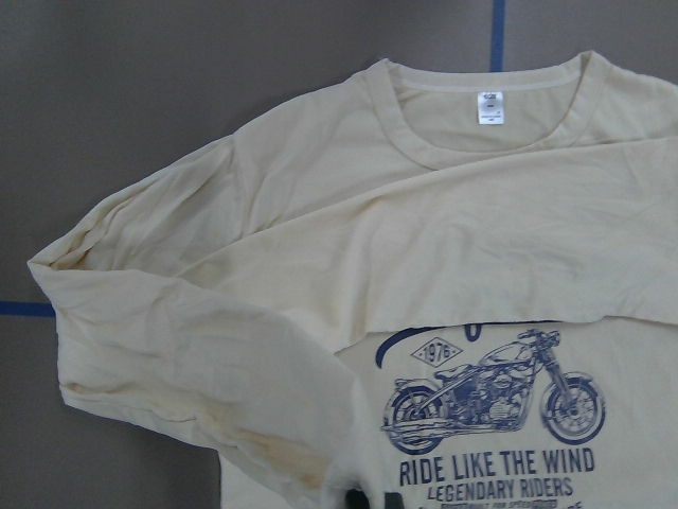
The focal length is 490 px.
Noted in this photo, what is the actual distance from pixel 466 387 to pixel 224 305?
0.708ft

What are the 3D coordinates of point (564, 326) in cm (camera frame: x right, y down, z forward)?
(17.7, 5.4, 38.9)

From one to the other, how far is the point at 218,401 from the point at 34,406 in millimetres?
205

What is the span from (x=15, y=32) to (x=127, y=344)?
0.269 meters

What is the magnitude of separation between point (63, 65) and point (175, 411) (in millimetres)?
280

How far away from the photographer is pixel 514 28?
0.396 m

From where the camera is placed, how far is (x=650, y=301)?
0.392m

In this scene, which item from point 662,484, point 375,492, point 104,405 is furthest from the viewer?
point 662,484

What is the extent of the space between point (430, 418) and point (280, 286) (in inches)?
6.02

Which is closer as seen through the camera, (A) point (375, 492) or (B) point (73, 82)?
(A) point (375, 492)

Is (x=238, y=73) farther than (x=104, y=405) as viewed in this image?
Yes

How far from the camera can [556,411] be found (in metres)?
0.385

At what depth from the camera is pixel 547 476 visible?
1.243 ft

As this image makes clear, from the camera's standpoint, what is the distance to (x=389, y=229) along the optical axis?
0.383 metres

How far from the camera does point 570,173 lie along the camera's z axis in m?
0.393

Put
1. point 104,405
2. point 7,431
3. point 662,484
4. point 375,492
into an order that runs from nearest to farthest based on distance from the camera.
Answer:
point 375,492 < point 104,405 < point 7,431 < point 662,484

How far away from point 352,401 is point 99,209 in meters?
0.271

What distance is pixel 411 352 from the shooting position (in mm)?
381

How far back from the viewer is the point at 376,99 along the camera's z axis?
0.387 metres

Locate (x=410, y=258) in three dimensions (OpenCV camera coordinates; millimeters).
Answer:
(55, 1, 383)

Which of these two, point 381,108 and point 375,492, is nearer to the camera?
point 375,492

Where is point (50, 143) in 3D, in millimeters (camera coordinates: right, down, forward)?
(-219, -86, 372)

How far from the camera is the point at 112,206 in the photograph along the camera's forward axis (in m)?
0.373
